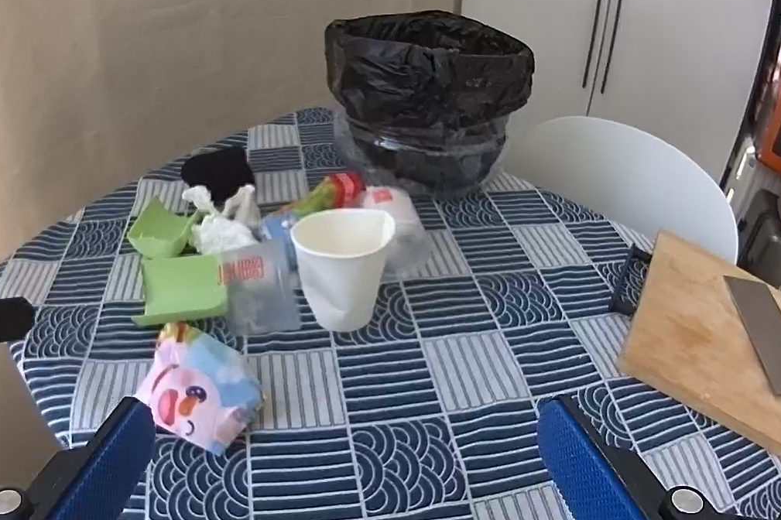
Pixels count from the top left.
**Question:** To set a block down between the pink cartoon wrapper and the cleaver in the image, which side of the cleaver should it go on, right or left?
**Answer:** left

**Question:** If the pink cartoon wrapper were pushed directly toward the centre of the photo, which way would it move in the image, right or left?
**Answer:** right

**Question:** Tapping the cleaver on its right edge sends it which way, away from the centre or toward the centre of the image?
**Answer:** toward the centre

